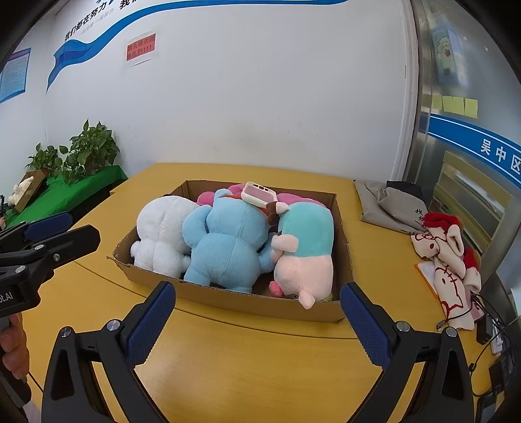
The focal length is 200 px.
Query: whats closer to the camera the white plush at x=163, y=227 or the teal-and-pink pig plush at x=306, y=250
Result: The teal-and-pink pig plush
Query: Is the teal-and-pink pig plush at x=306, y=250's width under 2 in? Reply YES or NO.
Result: NO
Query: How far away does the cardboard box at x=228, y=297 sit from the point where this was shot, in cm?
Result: 29.0 cm
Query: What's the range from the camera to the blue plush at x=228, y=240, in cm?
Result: 32.8 cm
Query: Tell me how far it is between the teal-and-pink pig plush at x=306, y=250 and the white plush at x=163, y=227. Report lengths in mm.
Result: 255 mm
